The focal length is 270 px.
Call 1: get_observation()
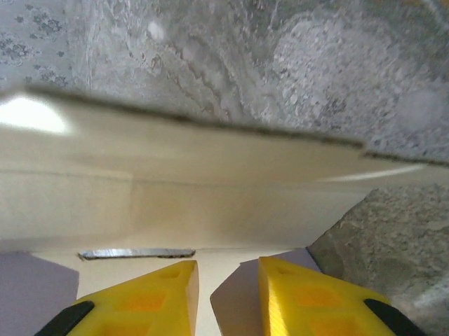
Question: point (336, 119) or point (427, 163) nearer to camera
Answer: point (427, 163)

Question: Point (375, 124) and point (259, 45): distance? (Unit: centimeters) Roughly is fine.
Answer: 7

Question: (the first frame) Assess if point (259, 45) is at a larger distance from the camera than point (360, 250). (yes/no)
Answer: Yes.

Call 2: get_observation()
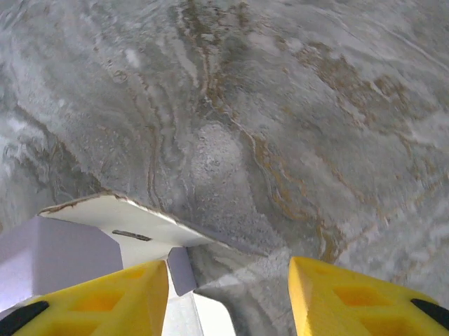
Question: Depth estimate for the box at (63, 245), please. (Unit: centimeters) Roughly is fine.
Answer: 13

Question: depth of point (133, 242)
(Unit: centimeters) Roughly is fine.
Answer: 19

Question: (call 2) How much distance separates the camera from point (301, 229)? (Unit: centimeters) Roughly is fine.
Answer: 22

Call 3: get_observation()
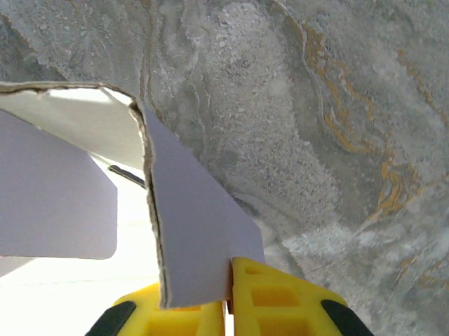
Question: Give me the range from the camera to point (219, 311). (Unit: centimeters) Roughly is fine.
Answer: 6

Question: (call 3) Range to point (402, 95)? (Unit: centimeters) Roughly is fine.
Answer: 16

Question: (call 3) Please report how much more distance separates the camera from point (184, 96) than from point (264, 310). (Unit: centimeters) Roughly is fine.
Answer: 13

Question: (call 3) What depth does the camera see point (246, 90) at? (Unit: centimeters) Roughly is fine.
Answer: 18

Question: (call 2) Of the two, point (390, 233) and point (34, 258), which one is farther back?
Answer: point (390, 233)

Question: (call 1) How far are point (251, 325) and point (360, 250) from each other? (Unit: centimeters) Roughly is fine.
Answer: 5

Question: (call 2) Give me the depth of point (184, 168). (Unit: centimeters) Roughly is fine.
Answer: 27

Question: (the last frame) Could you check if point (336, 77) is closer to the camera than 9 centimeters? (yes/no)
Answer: No.

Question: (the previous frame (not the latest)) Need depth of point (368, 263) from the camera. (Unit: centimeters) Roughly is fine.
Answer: 20

